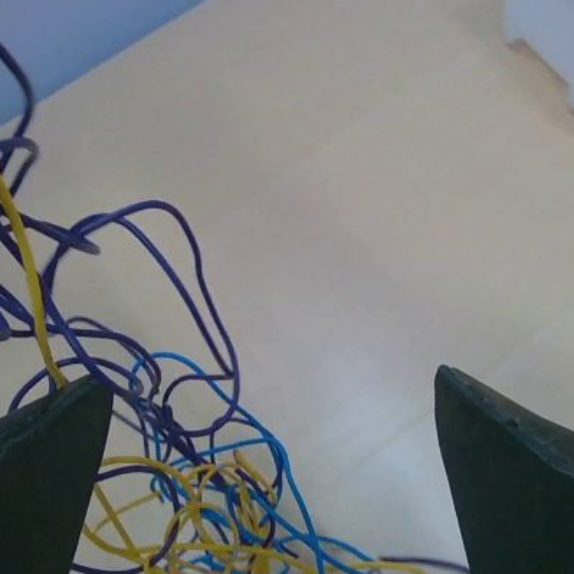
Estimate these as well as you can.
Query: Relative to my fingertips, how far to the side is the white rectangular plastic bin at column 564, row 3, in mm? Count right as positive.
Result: 160
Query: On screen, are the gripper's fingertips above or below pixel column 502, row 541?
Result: above
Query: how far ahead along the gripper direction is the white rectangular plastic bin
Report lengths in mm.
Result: 251
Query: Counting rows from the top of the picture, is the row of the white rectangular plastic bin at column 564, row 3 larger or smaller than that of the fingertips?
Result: smaller
